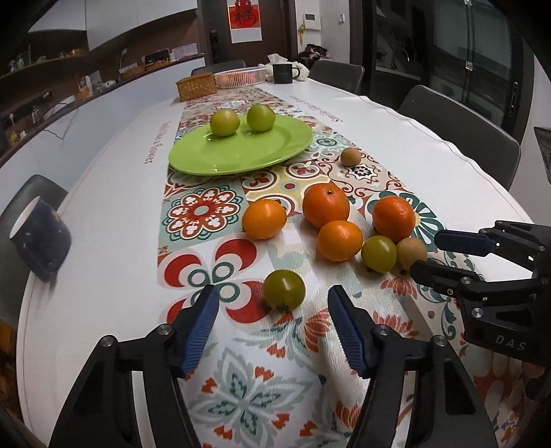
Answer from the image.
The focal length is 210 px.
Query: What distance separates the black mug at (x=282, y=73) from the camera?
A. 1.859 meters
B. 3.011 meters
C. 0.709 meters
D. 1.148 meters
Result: C.
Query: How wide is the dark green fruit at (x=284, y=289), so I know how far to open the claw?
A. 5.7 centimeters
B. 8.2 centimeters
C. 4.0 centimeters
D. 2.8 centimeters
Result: D.
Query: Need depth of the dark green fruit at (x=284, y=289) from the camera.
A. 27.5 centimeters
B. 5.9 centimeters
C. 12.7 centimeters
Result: C.
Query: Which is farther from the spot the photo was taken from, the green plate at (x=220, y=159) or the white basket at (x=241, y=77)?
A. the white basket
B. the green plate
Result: A.
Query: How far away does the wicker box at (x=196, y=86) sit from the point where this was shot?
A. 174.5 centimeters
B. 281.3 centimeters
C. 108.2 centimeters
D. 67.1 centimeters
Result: D.
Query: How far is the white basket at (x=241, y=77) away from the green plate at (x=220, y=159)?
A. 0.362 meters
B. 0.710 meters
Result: B.
